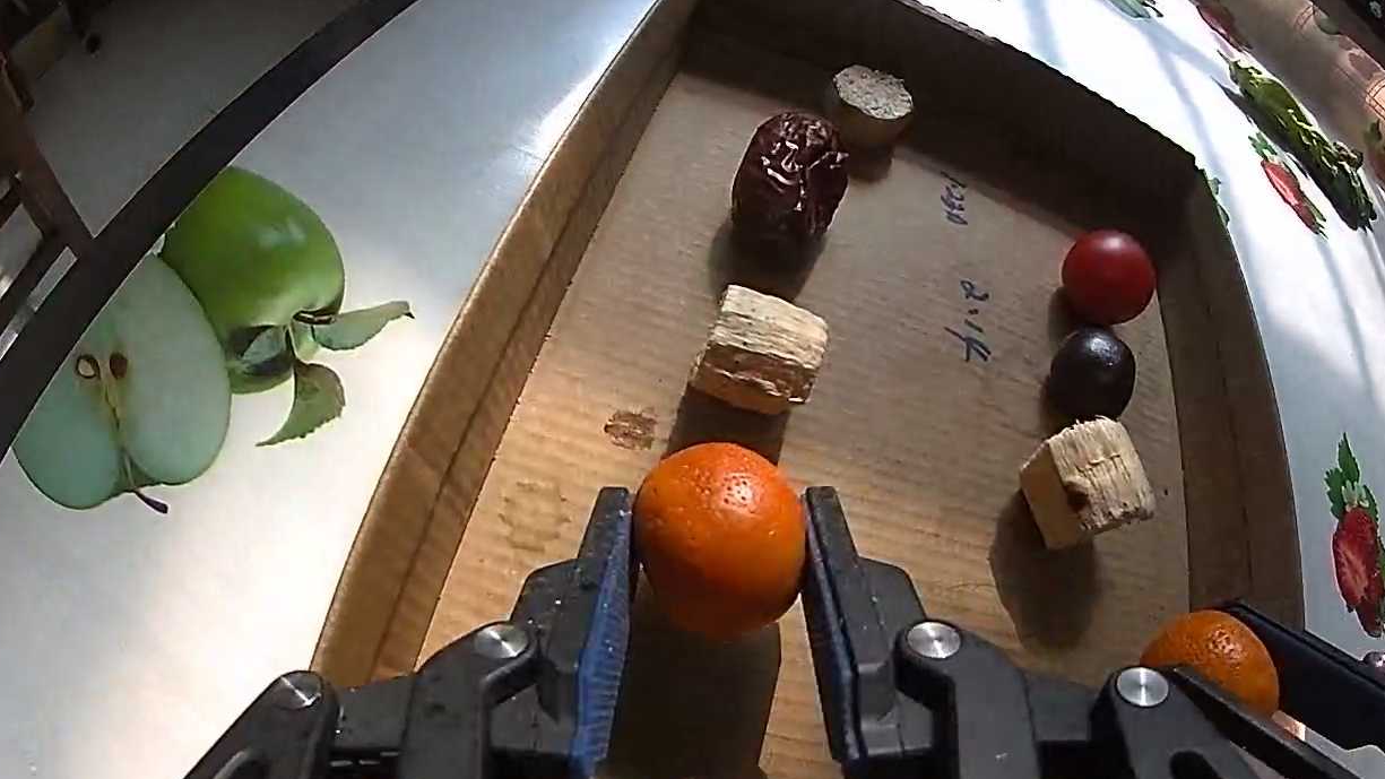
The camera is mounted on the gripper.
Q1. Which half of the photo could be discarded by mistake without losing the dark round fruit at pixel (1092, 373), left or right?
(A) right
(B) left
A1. (B) left

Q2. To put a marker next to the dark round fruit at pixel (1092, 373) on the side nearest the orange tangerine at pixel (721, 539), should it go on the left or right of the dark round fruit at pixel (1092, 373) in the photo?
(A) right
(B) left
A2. (B) left

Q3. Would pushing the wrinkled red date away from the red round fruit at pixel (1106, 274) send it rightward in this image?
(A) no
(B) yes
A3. (A) no

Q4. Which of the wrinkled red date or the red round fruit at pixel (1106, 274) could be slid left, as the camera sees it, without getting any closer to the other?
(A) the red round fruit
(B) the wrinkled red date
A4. (B) the wrinkled red date

